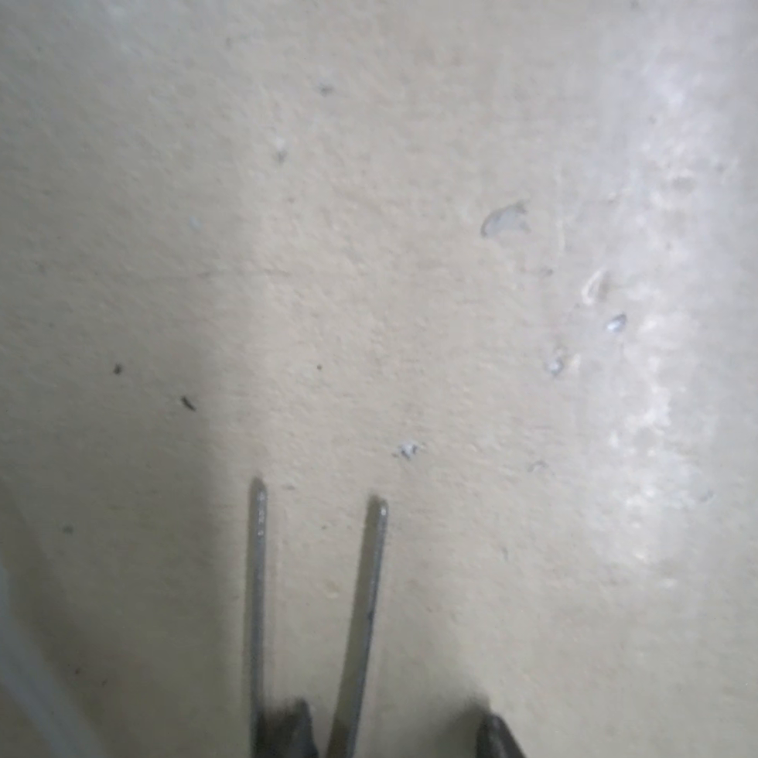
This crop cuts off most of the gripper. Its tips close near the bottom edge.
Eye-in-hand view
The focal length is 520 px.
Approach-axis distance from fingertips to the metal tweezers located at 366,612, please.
The fingertips would draw even with the metal tweezers located at 366,612 after a forward move of 0.8 cm.
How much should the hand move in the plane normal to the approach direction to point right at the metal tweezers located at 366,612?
The in-plane displacement from the gripper axis to the metal tweezers located at 366,612 amounts to 0.4 cm left and 2.3 cm up.
